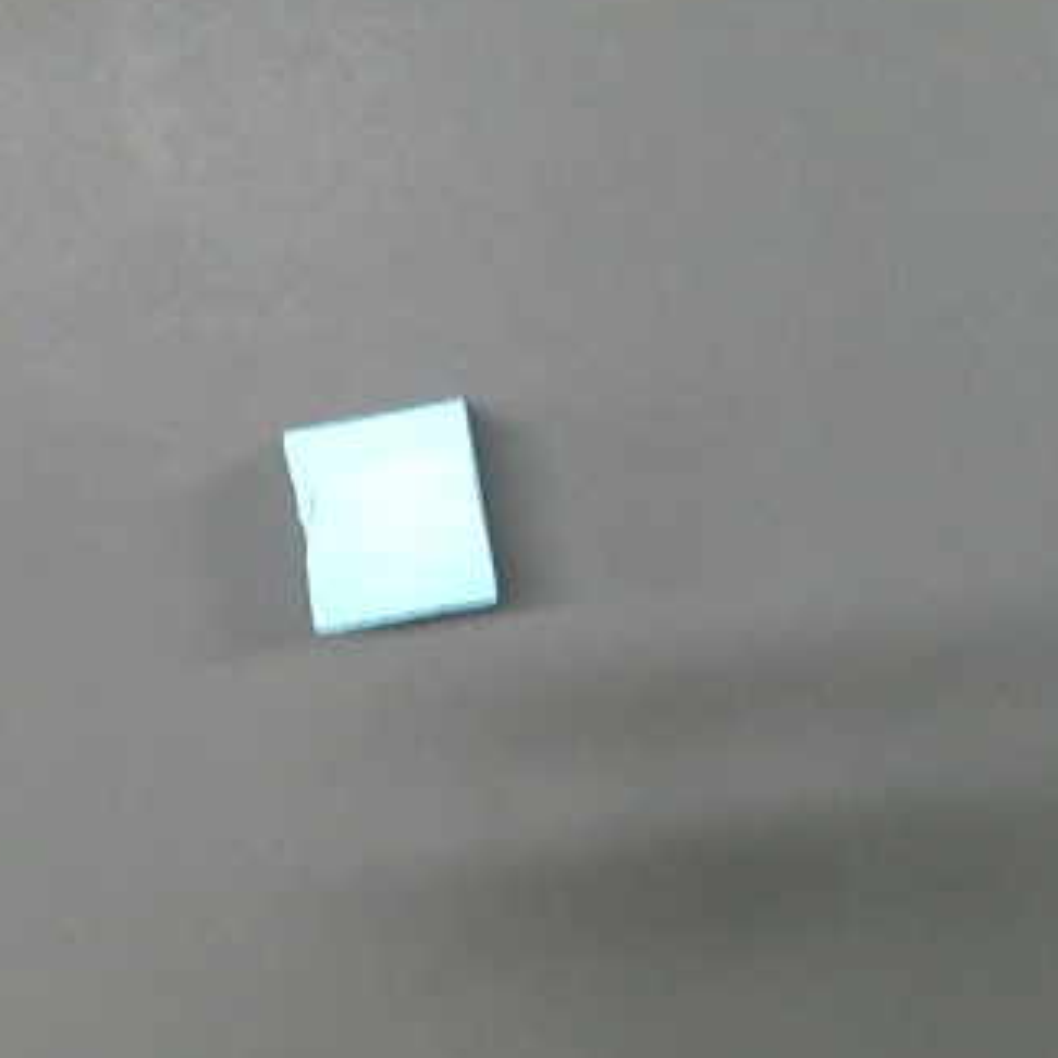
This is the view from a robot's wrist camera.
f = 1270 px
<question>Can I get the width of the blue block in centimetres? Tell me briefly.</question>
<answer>roughly 6 centimetres</answer>
